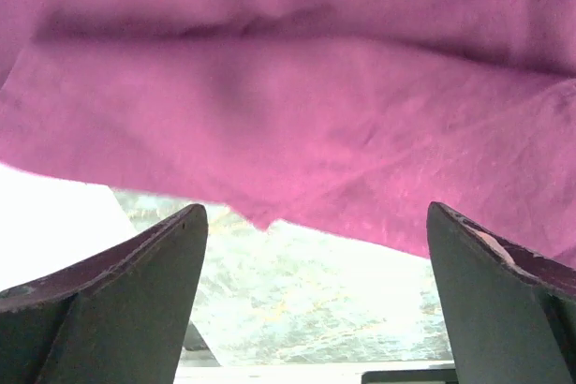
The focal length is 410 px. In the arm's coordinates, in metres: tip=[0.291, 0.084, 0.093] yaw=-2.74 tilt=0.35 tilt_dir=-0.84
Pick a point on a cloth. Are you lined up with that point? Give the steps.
Cloth: at (326, 80)
Spot straight below the gripper: (333, 119)
Error right in the image ≈ -0.004 m
Error up in the image ≈ 0.021 m
Image right, in the arm's axes = (cos(yaw), sin(yaw)) = (cos(-2.74), sin(-2.74)) = (-0.920, -0.391)
Image up, in the arm's axes = (-sin(yaw), cos(yaw)) = (0.391, -0.920)
Move = error right · image right + error up · image up = -0.004 · (-0.920, -0.391) + 0.021 · (0.391, -0.920) = (0.012, -0.018) m
Goal = tip + move = (0.291, 0.084) + (0.012, -0.018) = (0.303, 0.066) m
Distance to move = √(0.012² + (-0.018)²) = 0.022 m
Lined up (within 0.02 m)? 0.022 ≥ 0.02, so no
